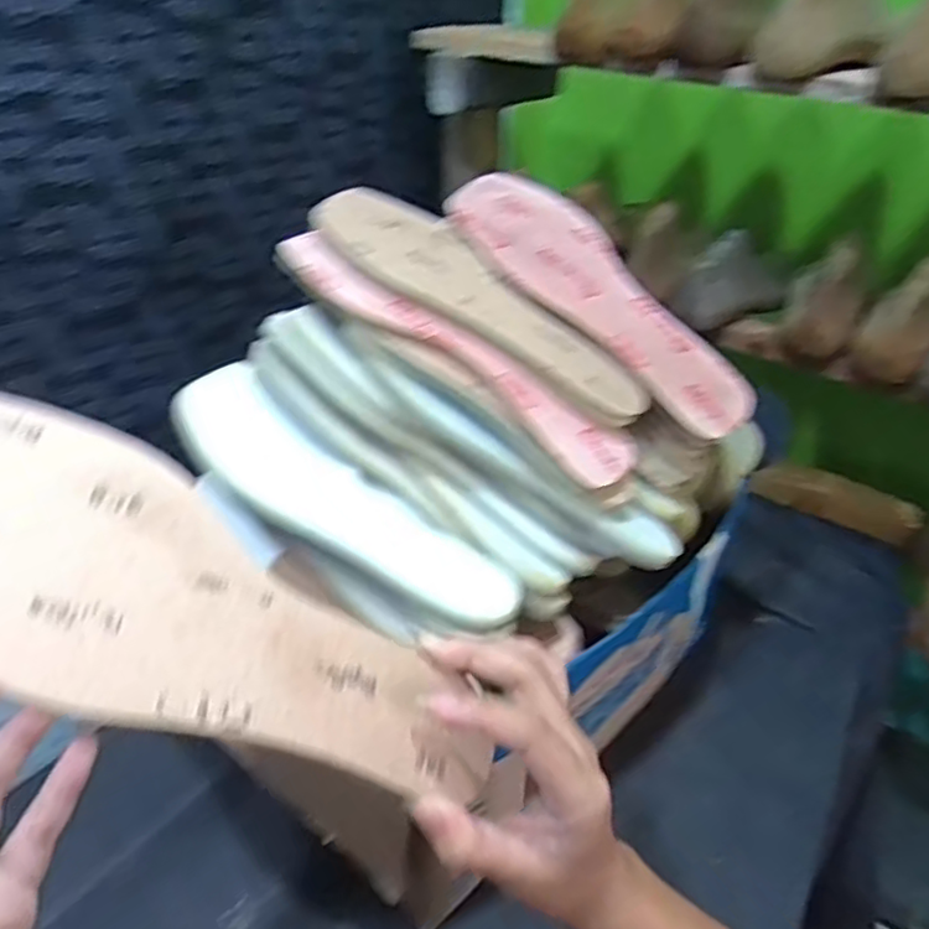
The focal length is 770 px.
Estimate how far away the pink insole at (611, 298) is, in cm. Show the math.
Edges: (469, 182), (750, 417)
True size ~ 23.9 cm
Size in pixels = sqrt((750 - 469)**2 + (417 - 182)**2) = 366 px
Distance from the camera = focal length * true size / size in pixels = 770 * 23.9 / 366 = 50.3 cm
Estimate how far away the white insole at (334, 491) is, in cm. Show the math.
Edges: (189, 383), (495, 630)
True size ~ 22.4 cm
Size in pixels = sqrt((495 - 189)**2 + (630 - 383)**2) = 393 px
Distance from the camera = focal length * true size / size in pixels = 770 * 22.4 / 393 = 43.9 cm
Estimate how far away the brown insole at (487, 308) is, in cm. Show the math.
Edges: (326, 198), (650, 401)
True size ~ 23.6 cm
Size in pixels = sqrt((650 - 326)**2 + (401 - 198)**2) = 382 px
Distance from the camera = focal length * true size / size in pixels = 770 * 23.6 / 382 = 47.6 cm
